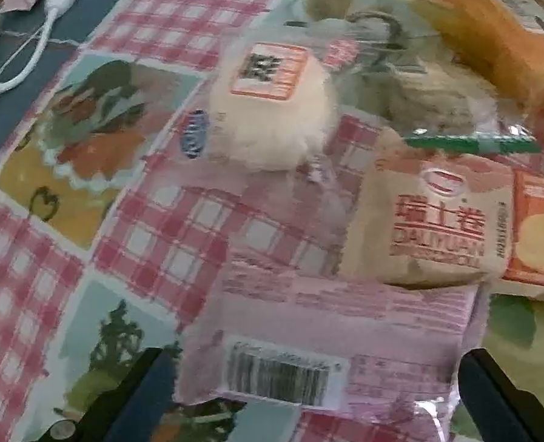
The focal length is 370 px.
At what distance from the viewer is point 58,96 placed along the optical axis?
8.70 inches

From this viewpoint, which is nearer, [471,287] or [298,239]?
[471,287]

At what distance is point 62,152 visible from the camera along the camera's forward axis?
200mm

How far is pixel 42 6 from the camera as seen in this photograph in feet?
0.94

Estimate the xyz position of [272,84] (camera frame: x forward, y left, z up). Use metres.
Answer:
(0.133, 0.001, 0.051)

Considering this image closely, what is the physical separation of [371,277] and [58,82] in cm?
24.9

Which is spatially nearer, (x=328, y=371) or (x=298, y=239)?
(x=328, y=371)

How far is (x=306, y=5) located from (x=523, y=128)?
158 millimetres

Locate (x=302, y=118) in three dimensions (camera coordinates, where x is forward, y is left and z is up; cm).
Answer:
(13.0, -1.1, 3.7)

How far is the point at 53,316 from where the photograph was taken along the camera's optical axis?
0.16 m

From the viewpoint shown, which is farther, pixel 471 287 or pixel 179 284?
pixel 179 284

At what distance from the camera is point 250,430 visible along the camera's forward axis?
0.432ft

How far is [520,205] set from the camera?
0.12m

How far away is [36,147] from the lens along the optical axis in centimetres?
20.7

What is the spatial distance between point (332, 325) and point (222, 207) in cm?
8.2

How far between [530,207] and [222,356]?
12.2 cm

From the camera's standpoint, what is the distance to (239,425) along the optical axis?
0.436 feet

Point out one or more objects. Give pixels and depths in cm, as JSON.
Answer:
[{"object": "round white bun", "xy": [267, 113], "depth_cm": 13.0}, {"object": "pink barcode packet", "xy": [328, 343], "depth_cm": 10.6}, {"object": "yellow cake", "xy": [492, 40], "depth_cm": 14.6}, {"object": "beige Swiss-roll packet", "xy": [431, 222], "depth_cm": 12.2}]
